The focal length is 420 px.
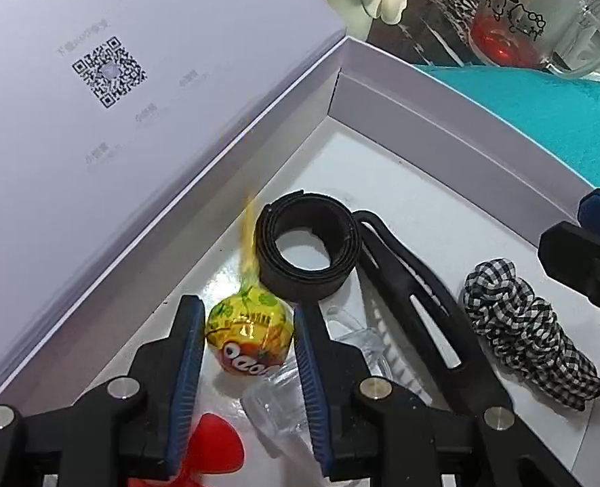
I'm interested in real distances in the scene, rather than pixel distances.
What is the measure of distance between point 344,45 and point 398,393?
0.515 feet

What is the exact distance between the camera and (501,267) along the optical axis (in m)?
0.17

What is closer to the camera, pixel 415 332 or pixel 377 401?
pixel 377 401

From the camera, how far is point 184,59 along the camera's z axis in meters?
0.13

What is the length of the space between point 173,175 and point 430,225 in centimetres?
13.3

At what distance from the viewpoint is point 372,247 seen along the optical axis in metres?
0.17

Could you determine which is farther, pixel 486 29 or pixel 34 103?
pixel 486 29

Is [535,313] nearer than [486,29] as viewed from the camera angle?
Yes

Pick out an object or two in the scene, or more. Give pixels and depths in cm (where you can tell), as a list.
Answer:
- coiled black strap [305,248]: 18.7 cm
- open white gift box [485,122]: 17.6 cm
- long black hair clip [424,305]: 16.5 cm
- yellow-wrapped lollipop [249,332]: 10.8 cm
- lollipop stick [247,238]

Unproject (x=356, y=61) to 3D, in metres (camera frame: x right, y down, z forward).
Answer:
(0.030, -0.087, 0.188)

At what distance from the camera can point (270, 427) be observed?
150 mm

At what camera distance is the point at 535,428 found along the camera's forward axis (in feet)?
0.54

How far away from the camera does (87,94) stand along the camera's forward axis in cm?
10.7

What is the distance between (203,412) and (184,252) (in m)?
0.06

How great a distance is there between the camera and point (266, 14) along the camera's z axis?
0.485ft

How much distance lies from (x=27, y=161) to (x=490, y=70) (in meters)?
0.29

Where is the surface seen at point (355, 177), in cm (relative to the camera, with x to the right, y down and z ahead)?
(2.9, -3.3, 20.9)

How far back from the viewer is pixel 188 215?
5.46 inches
